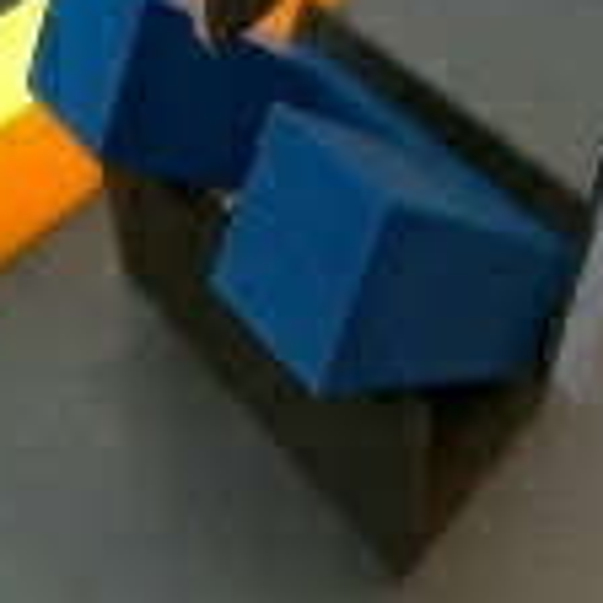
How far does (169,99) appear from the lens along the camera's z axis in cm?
20.0

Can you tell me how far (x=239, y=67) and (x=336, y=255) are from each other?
7.5cm

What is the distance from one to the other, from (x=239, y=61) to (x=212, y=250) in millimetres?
36

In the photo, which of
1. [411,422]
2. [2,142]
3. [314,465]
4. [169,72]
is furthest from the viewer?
[2,142]

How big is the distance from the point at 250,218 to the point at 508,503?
0.334 feet

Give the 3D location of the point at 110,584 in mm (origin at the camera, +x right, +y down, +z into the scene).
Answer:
(-48, 54, 215)

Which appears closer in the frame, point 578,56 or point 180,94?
point 180,94

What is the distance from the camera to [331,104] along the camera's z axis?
23.5 centimetres

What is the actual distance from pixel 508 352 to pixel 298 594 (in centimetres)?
7.1

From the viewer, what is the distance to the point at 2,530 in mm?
224

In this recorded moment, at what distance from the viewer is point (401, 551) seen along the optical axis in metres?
0.204

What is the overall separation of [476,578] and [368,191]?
0.321ft

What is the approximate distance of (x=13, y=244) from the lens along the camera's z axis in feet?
0.902

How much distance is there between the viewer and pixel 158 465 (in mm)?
233

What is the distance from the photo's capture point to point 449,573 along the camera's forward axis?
212 millimetres

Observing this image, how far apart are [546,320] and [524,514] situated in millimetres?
40

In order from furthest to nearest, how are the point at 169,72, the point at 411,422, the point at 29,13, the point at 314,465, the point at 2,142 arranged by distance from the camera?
the point at 29,13 > the point at 2,142 > the point at 314,465 > the point at 169,72 > the point at 411,422

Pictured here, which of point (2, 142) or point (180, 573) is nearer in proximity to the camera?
point (180, 573)

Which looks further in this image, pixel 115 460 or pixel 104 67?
pixel 115 460

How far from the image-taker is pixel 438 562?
214 millimetres

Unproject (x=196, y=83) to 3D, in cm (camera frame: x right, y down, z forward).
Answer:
(-2.5, -3.9, 20.4)

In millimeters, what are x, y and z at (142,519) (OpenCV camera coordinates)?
(-42, 43, 224)

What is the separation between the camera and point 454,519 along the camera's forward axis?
0.722 ft
